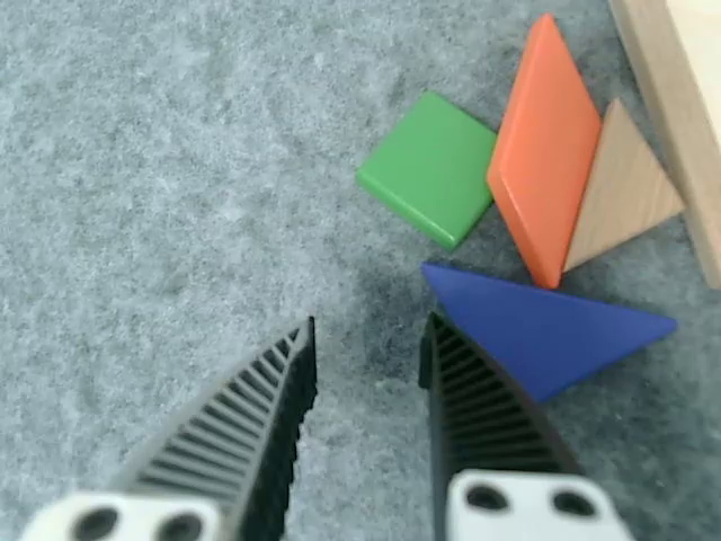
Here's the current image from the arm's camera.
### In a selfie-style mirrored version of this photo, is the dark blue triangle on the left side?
yes

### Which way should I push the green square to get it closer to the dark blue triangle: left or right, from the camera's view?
right

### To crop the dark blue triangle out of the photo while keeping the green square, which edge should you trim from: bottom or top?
bottom

